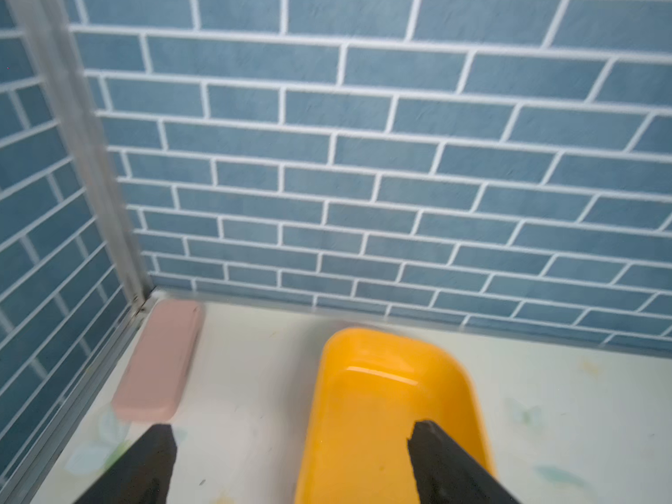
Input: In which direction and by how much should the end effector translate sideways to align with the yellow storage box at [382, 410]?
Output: 107 mm to the right, more or less.
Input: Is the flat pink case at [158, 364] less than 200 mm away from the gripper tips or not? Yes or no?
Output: No.
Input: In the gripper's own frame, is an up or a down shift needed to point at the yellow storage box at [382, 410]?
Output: Move down.
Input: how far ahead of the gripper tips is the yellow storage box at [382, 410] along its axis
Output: The yellow storage box at [382, 410]: 177 mm.
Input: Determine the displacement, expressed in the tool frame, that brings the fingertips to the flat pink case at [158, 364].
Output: Shift 166 mm to the left, 194 mm down and 209 mm forward.
